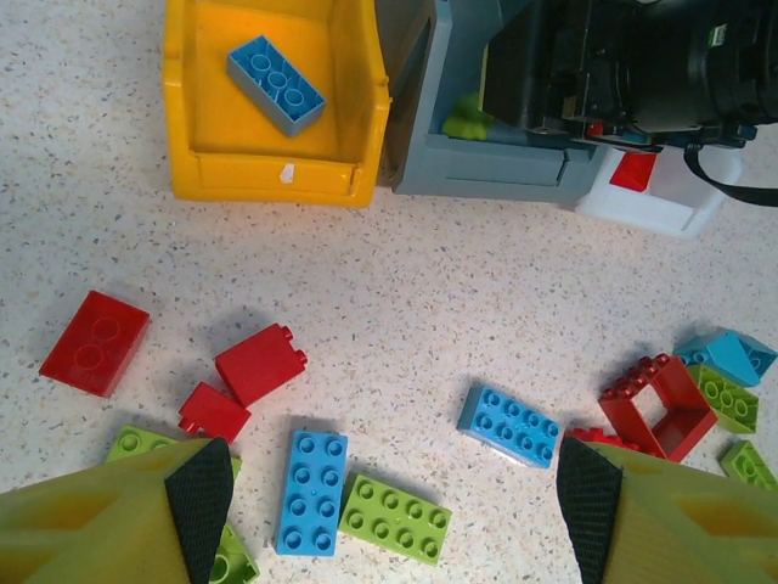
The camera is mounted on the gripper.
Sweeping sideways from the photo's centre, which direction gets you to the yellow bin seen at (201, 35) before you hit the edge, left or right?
Left.
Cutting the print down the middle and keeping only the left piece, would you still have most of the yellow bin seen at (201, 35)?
Yes.
